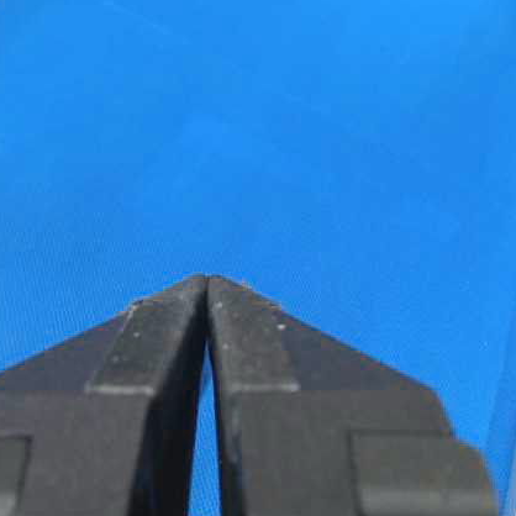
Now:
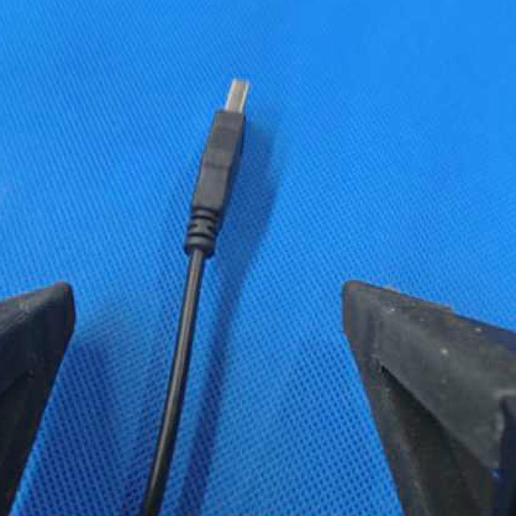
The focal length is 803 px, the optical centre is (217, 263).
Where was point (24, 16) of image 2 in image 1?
[48, 219]
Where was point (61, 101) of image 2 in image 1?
[64, 290]
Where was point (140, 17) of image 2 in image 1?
[133, 237]
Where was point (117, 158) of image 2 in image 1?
hidden
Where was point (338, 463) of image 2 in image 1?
out of view
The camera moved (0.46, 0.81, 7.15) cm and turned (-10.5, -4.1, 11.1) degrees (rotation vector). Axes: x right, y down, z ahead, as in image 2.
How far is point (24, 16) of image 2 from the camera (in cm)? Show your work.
Match in image 1: (48, 219)
Lens distortion: small
With the camera's turn undone = (48, 219) rotated by (10.5, 4.1, -11.1) degrees = (84, 99)
Disparity in y = 99 - 16 = 83 px
Pixels from centre = 99 - 263 = -164 px
Depth = (focal length × move down - pixels from centre × move ahead) / disparity = (803 × 0.81 - (-164) × 7.15) / 83 = (650.43 - (-1172.6)) / 83 = 1823.03 / 83 = 22.0 cm
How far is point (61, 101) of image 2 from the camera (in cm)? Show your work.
Match in image 1: (64, 290)
Lens distortion: small
With the camera's turn undone = (64, 290) rotated by (10.5, 4.1, -11.1) degrees = (116, 167)
Disparity in y = 167 - 101 = 66 px
Pixels from centre = 167 - 263 = -96 px
Depth = (focal length × move down - pixels from centre × move ahead) / disparity = (803 × 0.81 - (-96) × 7.15) / 66 = (650.43 - (-686.4)) / 66 = 1336.83 / 66 = 20.3 cm
